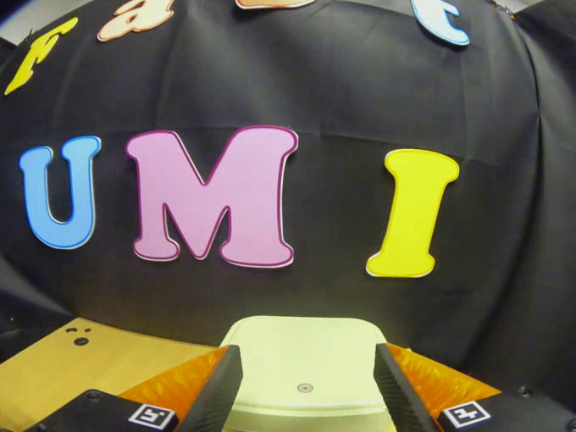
Query: Which is closer: the spot at 247,302, the spot at 449,184?
Options: the spot at 247,302 | the spot at 449,184
Result: the spot at 449,184
Query: depth of the spot at 302,65
Options: 82.6 centimeters | 45.0 centimeters | 278.2 centimeters | 151.6 centimeters
Result: 45.0 centimeters
Query: what is distance of the spot at 132,88 to the camera
Options: 71.9 centimeters | 46.0 centimeters
Result: 46.0 centimeters
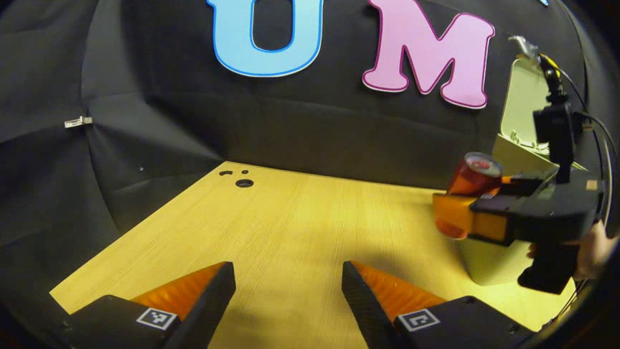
Query: Which is closer: the spot at 238,211, the spot at 291,165?
Options: the spot at 291,165 | the spot at 238,211
Result: the spot at 238,211
Query: depth of the spot at 327,31
Options: 68.7 centimeters | 45.8 centimeters
Result: 45.8 centimeters
Query: what is distance of the spot at 113,121 to the camera
Options: 100.2 centimeters | 52.0 centimeters
Result: 52.0 centimeters
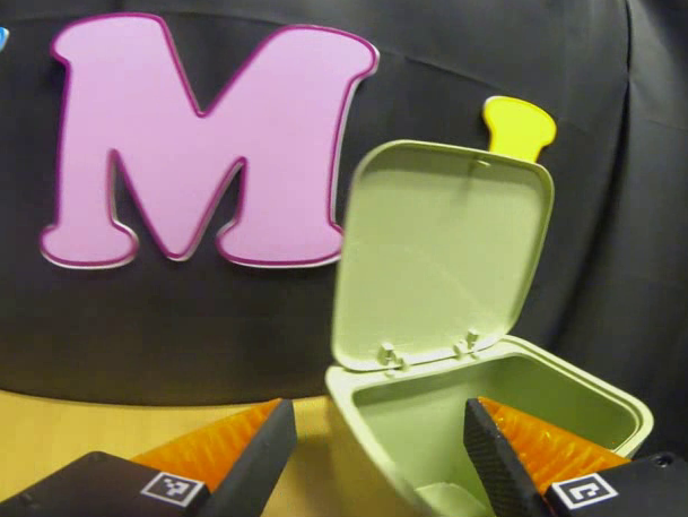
Query: Which is closer: the spot at 98,241, the spot at 514,415?
Options: the spot at 514,415 | the spot at 98,241
Result: the spot at 514,415
Query: depth of the spot at 98,248
Options: 8.2 centimeters | 16.6 centimeters | 33.8 centimeters | 4.0 centimeters
Result: 33.8 centimeters
Query: what is distance of the spot at 102,83 to the camera
Options: 27.3 centimeters | 52.8 centimeters | 14.1 centimeters
Result: 27.3 centimeters
